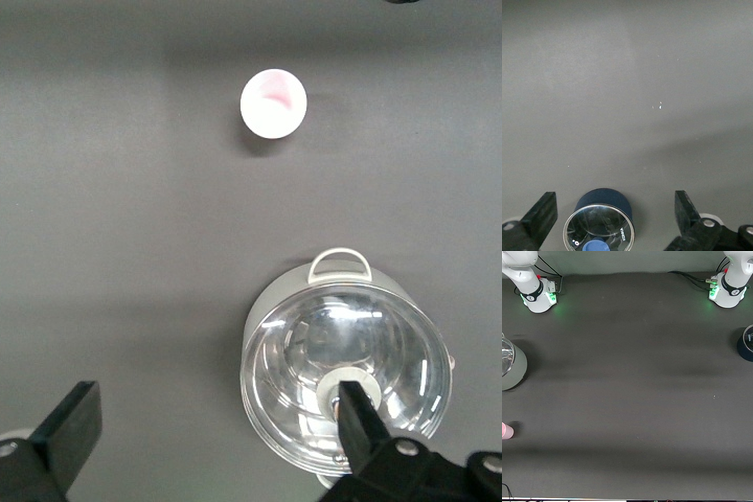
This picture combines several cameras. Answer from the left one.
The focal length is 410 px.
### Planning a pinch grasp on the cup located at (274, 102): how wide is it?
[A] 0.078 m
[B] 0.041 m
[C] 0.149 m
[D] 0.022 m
A

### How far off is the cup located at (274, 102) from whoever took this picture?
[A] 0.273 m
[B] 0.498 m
B

